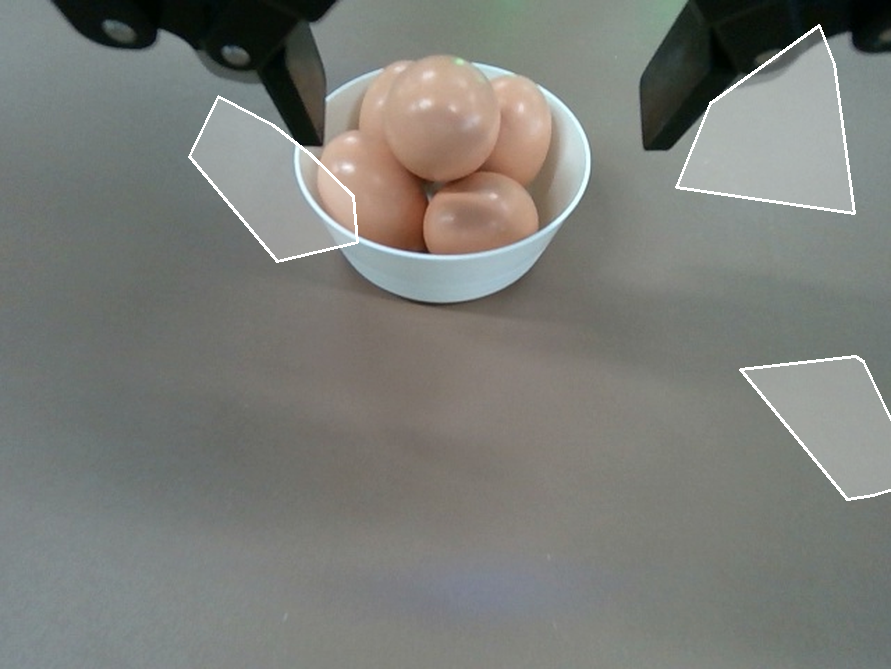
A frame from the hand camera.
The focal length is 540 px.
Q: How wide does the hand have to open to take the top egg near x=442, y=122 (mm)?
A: 42
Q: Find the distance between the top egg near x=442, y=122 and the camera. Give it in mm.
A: 182
